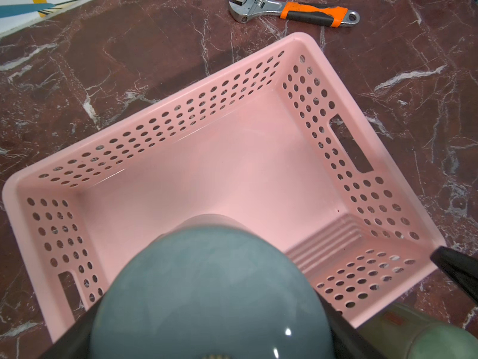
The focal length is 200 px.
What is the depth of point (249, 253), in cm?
6.5
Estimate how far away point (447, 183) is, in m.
0.285
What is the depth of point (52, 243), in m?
0.193
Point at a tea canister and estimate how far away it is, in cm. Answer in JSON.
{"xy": [212, 295], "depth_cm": 6.0}
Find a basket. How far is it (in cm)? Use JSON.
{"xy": [202, 102], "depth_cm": 23.7}
